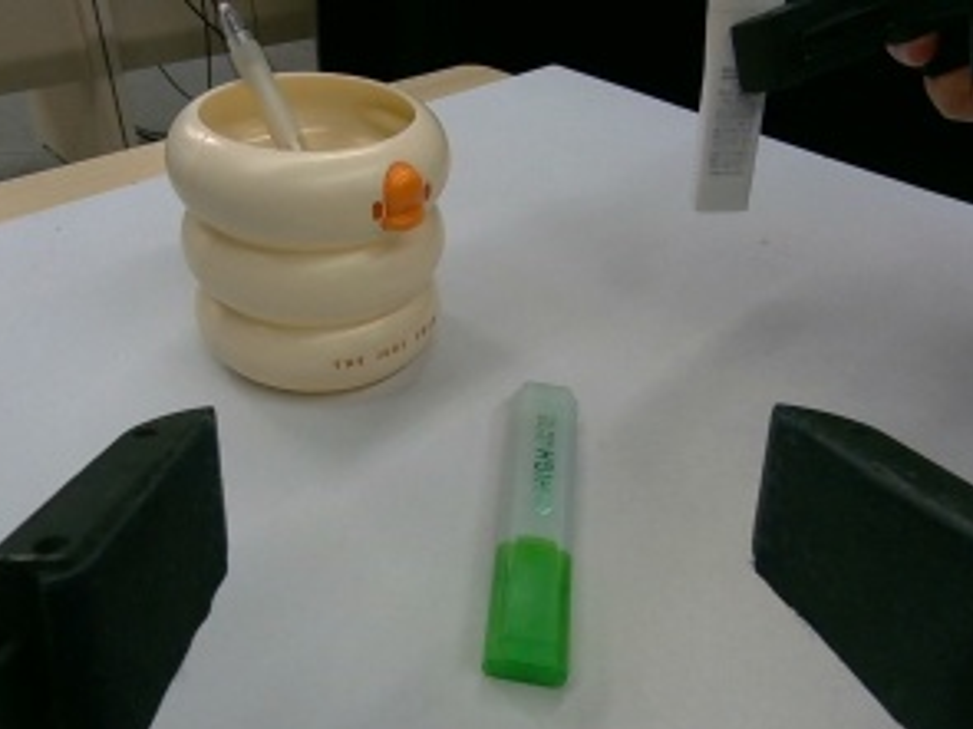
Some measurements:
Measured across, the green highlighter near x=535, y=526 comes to 2.4 cm.
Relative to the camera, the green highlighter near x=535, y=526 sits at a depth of 23.2 cm.
